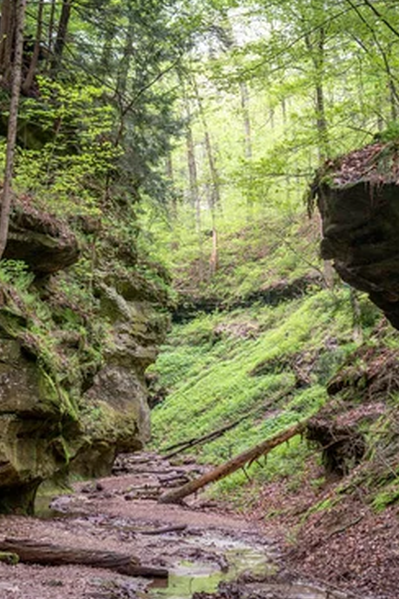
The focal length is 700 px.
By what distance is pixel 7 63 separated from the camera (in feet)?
71.4

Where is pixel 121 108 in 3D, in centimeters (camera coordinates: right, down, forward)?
(-259, -633, 2381)

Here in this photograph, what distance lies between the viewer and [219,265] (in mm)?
41276

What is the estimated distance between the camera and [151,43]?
76.1ft

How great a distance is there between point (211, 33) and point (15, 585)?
18336mm

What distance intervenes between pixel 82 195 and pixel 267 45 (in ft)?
39.6

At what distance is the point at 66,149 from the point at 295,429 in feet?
38.2

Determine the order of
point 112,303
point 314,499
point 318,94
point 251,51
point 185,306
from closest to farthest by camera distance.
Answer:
1. point 251,51
2. point 314,499
3. point 318,94
4. point 112,303
5. point 185,306

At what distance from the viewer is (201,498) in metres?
20.1

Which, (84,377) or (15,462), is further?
(84,377)

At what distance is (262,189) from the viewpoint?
16263 mm

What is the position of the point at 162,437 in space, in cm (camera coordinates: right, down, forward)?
(-158, 594, 2950)

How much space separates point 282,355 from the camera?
2834 centimetres

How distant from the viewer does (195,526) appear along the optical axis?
15.4 m

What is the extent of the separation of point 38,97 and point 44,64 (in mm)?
1722

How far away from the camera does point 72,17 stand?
24369mm

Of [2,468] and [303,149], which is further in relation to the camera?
[303,149]

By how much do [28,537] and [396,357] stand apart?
29.6ft

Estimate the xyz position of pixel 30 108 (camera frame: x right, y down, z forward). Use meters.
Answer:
(-5.08, -5.69, 21.45)

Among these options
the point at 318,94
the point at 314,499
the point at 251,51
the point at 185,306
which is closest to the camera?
the point at 251,51

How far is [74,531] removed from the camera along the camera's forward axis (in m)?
13.0

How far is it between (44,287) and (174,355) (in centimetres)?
1884

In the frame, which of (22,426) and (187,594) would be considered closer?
(187,594)
